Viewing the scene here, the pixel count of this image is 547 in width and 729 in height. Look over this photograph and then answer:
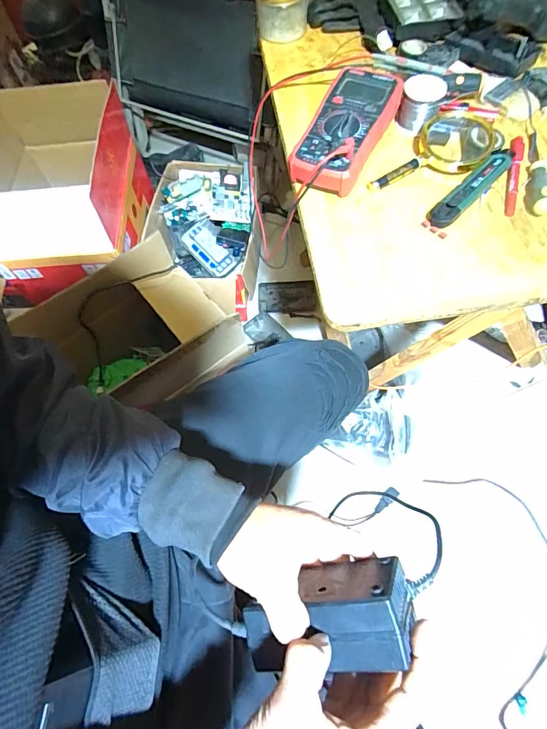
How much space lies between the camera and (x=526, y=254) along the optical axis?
1.481 ft

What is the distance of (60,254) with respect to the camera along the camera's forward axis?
2.726ft

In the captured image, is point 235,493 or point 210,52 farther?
point 210,52

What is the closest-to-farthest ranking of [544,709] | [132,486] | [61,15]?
[132,486], [544,709], [61,15]

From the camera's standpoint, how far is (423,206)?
48.7 cm

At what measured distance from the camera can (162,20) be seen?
3.191 feet

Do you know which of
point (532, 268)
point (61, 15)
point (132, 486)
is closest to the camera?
point (132, 486)

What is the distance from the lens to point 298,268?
1148 mm

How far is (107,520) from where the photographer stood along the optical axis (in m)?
0.311

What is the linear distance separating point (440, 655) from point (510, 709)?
131 millimetres

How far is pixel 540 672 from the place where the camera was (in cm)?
74.1

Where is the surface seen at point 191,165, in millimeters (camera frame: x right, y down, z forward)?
(-221, -535, 1050)

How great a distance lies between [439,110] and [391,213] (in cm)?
16.5

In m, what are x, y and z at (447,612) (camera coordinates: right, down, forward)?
(0.344, 0.491, 0.773)

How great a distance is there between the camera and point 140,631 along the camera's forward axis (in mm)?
330

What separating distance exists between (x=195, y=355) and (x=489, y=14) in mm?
678

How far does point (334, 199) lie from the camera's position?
51.0 centimetres

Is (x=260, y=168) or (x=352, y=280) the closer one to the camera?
(x=352, y=280)

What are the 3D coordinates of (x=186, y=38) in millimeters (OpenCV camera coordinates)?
(-221, -827, 993)

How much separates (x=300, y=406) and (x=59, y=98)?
90.0 centimetres

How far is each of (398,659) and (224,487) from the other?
0.168m

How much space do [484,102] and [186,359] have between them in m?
0.572

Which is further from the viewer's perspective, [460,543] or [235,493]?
[460,543]
